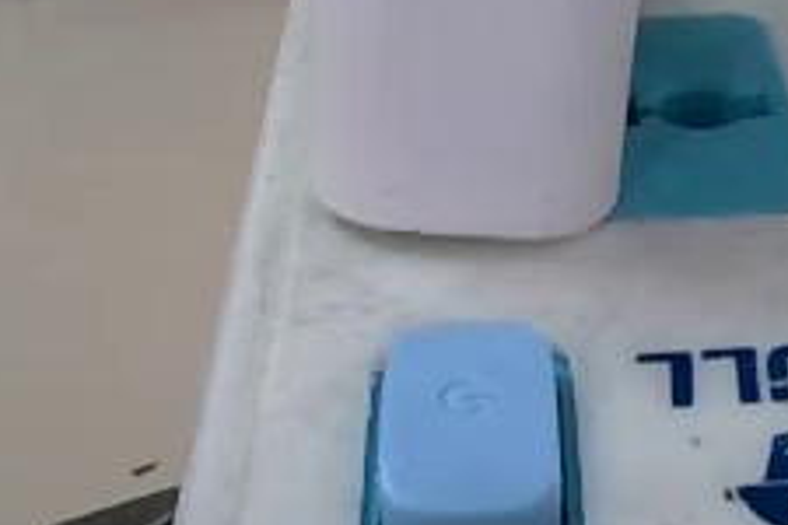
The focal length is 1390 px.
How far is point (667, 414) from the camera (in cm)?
8.4
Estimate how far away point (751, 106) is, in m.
0.11
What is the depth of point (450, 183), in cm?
9.4
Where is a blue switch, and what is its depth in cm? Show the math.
Pixel: (460, 442)
Edge pixels: (369, 446), (576, 446)
Size in the image = 576 - 369 = 207 px
Physical size: about 1.2 cm
Depth = focal length * physical size / size in the image = 1390 * 1.2 / 207 = 8.1 cm
